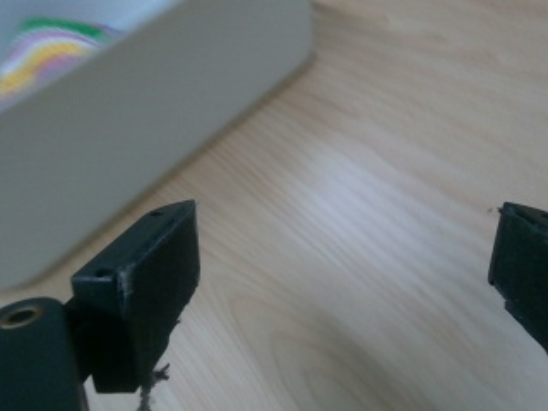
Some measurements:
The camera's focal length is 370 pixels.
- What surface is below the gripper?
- A light wood-grain surface
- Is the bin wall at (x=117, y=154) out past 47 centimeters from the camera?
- no
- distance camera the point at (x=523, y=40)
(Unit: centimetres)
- 24 centimeters
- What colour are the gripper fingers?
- The gripper fingers are black.
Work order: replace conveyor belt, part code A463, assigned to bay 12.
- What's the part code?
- A463
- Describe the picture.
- Two black gripper fingers are held over a pale wood-grain surface, beside a light grey bin with something colourful inside.
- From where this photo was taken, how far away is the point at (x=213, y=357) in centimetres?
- 17 centimeters
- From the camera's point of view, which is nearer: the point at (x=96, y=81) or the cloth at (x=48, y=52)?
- the point at (x=96, y=81)
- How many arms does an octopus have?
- An octopus has eight arms.
